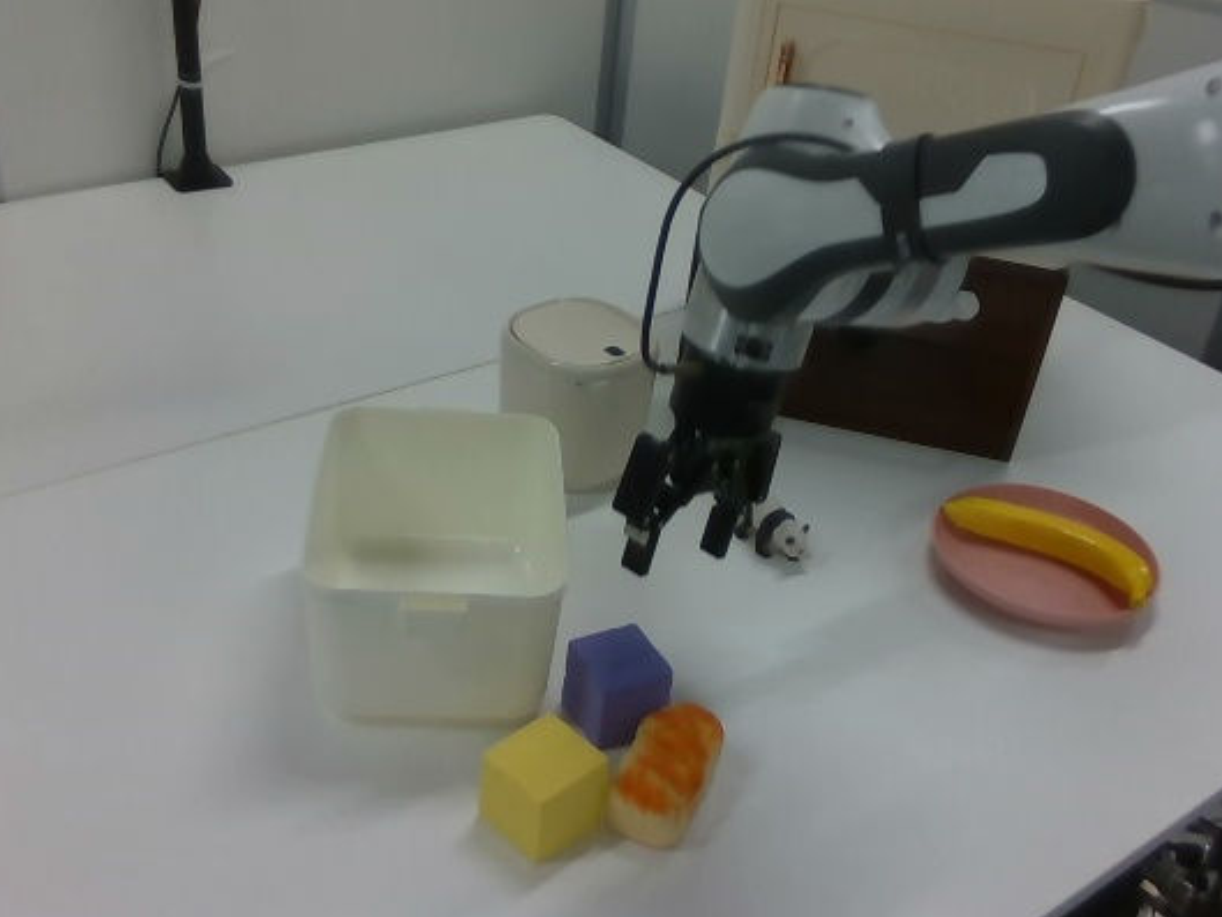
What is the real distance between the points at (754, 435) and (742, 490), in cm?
7.1
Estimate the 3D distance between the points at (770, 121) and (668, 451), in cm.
22.3
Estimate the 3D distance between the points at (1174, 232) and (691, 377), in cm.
36.0
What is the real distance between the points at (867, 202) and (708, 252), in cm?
10.6
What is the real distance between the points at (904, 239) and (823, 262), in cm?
5.1
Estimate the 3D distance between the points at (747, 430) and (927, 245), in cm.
26.0
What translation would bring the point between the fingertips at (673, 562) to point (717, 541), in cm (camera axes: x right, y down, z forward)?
3.5, -1.4, 2.7
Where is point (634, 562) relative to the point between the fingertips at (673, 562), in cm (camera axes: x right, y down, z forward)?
-3.0, -0.4, -4.9
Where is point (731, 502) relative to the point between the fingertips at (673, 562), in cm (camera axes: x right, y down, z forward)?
4.4, -4.3, 1.6
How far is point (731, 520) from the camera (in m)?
1.042
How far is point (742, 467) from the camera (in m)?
1.000
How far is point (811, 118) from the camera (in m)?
0.876
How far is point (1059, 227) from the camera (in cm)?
67.6
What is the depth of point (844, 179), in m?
0.749
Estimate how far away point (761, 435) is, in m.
0.964
